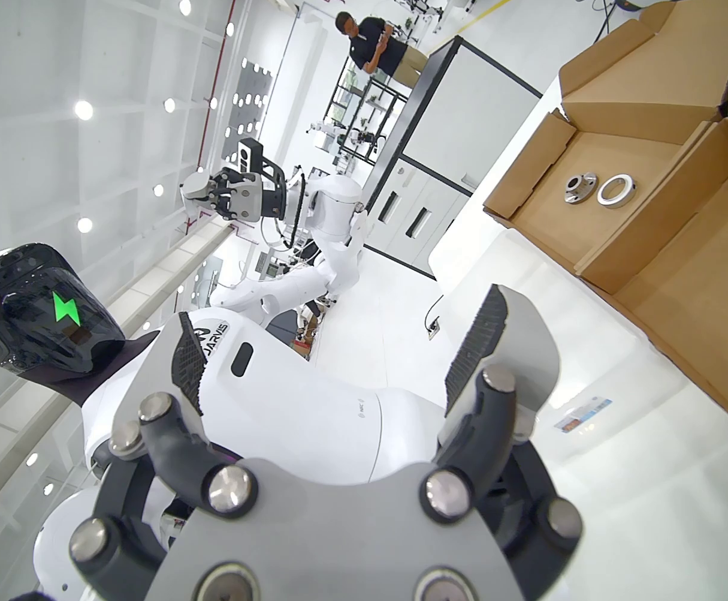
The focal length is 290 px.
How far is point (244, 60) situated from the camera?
18.620 feet

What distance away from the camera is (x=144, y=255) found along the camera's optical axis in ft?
18.402

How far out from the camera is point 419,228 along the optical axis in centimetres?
113.9

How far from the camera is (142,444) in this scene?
0.070 m

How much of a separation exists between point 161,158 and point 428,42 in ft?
17.429

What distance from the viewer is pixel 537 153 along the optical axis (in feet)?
1.873

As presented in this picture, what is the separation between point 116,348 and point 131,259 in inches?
255.98

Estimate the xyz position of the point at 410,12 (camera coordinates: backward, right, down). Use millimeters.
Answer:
(-4967, 846, -5243)

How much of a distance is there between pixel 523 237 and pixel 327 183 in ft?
1.076

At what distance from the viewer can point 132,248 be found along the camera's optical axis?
5.246 m

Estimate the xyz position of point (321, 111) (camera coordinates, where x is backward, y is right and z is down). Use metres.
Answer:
(-6.082, -0.976, -4.099)

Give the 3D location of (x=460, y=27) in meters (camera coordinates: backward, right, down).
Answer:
(-3.901, 1.371, -3.865)

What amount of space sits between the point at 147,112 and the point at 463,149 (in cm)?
593.0

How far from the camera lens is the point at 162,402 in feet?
0.239

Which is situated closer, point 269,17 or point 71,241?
point 71,241

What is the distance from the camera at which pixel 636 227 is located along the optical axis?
33.5cm

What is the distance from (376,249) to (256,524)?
115.5 cm

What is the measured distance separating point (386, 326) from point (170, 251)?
5.567m

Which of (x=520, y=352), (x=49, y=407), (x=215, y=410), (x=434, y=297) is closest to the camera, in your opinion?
(x=520, y=352)

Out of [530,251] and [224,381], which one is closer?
[224,381]

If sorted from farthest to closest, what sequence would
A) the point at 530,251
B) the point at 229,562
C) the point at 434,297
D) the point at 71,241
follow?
the point at 71,241 > the point at 434,297 > the point at 530,251 > the point at 229,562

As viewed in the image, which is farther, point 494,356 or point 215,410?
point 215,410

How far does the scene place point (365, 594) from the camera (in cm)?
4.5
